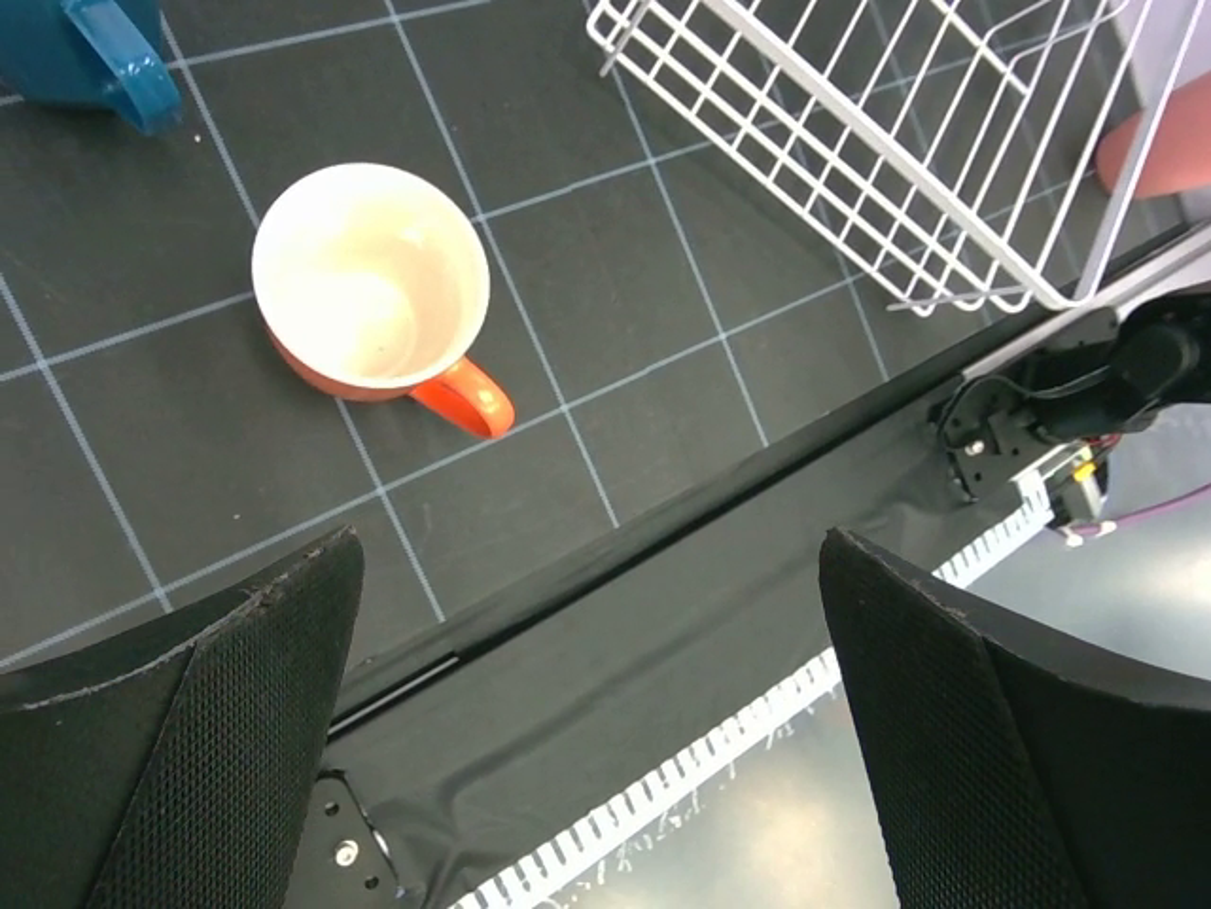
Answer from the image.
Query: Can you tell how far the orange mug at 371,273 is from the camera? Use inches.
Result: 13.8 inches.
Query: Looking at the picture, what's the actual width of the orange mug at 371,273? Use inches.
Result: 3.1 inches.
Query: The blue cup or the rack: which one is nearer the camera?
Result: The blue cup.
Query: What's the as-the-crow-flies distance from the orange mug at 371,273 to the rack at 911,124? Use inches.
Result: 14.9 inches.
